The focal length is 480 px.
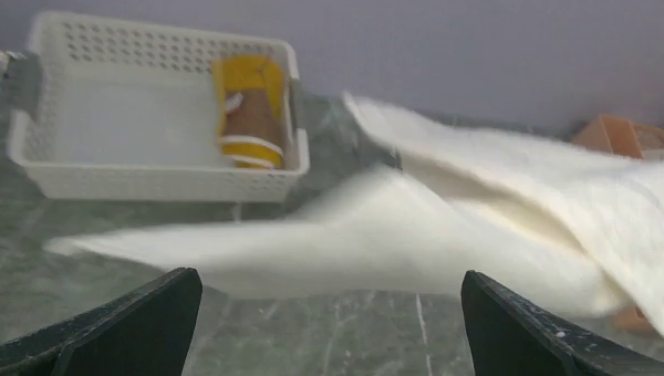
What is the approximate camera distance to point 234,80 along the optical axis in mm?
601

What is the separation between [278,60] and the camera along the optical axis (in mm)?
649

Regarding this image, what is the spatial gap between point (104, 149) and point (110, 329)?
0.544 m

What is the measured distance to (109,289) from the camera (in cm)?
50.3

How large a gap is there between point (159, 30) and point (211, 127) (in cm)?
13.0

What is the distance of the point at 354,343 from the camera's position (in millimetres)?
545

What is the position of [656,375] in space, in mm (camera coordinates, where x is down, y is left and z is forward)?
(27, -48, 66)

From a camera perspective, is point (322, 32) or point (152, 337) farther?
point (322, 32)

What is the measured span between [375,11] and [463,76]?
0.612 ft

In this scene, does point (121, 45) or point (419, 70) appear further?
point (419, 70)

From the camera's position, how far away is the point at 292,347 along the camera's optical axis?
52.3 cm

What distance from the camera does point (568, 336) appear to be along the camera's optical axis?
0.284 feet

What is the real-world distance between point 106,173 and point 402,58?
41.5cm

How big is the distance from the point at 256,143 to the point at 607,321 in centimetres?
55.2

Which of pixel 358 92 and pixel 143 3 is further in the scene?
pixel 358 92

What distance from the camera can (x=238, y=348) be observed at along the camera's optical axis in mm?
507

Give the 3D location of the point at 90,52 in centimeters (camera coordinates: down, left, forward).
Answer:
(-16.7, 30.0, 61.2)

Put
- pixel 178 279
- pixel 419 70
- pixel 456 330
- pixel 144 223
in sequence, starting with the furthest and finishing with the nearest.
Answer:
pixel 419 70 → pixel 456 330 → pixel 144 223 → pixel 178 279

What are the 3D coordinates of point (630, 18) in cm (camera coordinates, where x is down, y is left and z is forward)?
(-23.0, -40.6, 64.5)

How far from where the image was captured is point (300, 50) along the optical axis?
2.169ft

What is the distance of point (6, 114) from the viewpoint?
0.583m

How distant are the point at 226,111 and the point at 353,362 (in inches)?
13.08

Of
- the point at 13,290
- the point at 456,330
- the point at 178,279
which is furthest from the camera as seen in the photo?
the point at 456,330
